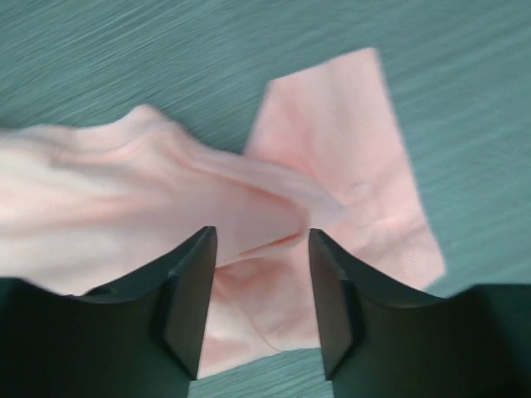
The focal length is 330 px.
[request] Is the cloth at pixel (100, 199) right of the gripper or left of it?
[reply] left
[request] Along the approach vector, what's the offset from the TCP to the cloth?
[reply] 3.7 cm
